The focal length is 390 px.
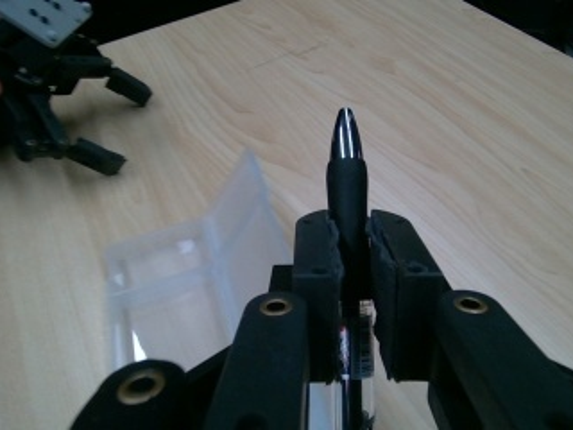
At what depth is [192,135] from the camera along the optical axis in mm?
381

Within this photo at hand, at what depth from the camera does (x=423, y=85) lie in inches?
15.73

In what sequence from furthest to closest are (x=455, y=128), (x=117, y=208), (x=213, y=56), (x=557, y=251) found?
(x=213, y=56), (x=455, y=128), (x=117, y=208), (x=557, y=251)

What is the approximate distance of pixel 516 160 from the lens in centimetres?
32.8

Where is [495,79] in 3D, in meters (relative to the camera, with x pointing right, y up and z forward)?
(0.222, 0.144, 0.396)

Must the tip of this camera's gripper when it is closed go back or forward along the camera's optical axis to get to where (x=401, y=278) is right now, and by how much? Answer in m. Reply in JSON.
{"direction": "back", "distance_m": 0.038}

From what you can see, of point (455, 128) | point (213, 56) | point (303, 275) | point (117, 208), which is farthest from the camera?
point (213, 56)

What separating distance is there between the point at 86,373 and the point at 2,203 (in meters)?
0.18

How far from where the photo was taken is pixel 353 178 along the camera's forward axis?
0.10 meters

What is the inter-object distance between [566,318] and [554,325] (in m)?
0.01

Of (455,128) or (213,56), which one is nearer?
(455,128)

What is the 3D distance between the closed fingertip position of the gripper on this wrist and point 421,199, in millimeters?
221

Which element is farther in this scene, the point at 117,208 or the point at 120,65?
the point at 120,65

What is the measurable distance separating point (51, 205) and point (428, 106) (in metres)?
0.36

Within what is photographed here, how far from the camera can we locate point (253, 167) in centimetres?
24.7

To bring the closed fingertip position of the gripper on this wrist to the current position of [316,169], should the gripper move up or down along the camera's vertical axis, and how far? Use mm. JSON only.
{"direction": "up", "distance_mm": 46}

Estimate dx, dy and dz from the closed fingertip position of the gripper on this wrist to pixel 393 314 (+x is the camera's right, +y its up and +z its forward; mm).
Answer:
(3, -13, -35)

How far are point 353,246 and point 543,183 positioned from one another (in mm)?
296

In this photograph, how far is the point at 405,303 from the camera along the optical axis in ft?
0.24

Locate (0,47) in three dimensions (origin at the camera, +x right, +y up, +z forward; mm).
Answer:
(-209, 123, 302)

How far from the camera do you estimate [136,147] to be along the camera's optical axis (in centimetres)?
37.7

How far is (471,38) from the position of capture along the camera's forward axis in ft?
1.46

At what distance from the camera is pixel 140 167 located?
1.181 ft

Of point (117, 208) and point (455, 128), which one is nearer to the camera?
point (117, 208)

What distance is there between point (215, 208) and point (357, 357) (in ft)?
0.82

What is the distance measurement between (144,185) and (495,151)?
0.31 m

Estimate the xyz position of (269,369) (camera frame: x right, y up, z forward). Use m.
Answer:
(-0.002, -0.022, 0.055)
